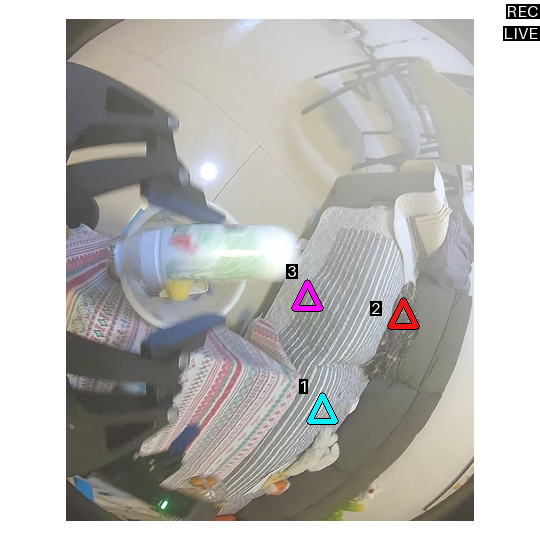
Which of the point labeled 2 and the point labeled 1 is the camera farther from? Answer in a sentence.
In this photo, of the point labeled 2 and the point labeled 1, the more distant one is the point labeled 2.

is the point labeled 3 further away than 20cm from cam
yep

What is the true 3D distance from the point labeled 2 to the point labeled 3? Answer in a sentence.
Going straight from the point labeled 2 to the point labeled 3 covers 44cm.

